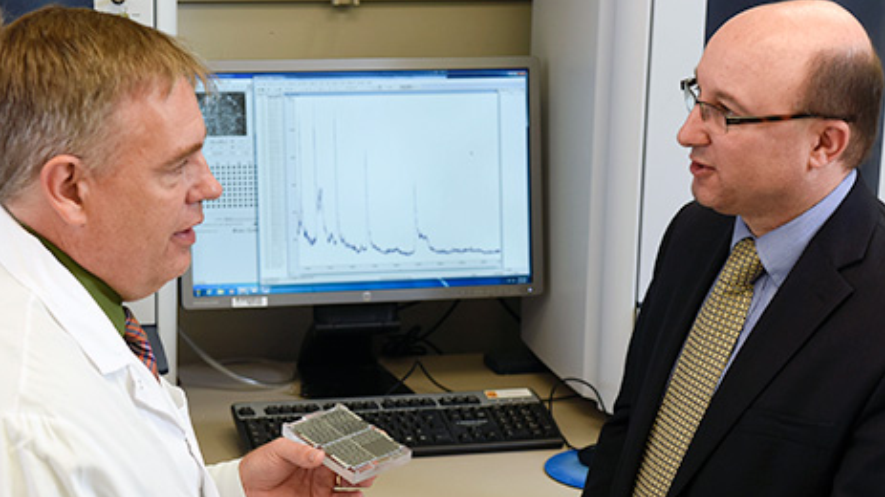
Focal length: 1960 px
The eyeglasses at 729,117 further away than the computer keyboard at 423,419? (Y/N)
N
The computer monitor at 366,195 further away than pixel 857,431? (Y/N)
Y
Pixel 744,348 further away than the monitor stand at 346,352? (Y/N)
N
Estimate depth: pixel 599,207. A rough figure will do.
Roughly 257 centimetres.
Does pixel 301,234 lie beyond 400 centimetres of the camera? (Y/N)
N
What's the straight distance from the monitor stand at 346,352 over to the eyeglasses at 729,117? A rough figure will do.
81 centimetres or so.
